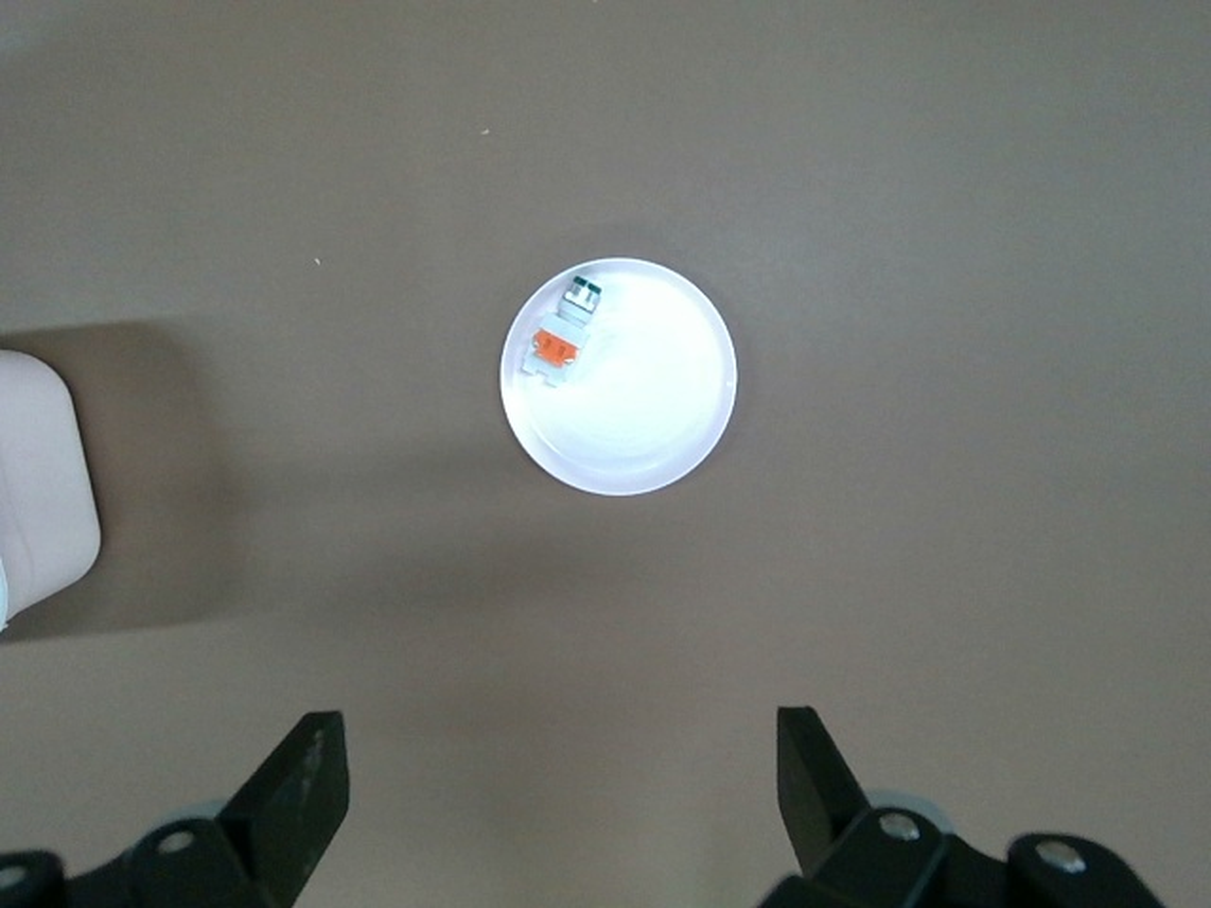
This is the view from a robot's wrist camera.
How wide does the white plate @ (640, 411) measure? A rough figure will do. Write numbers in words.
One hundred eighty-three millimetres
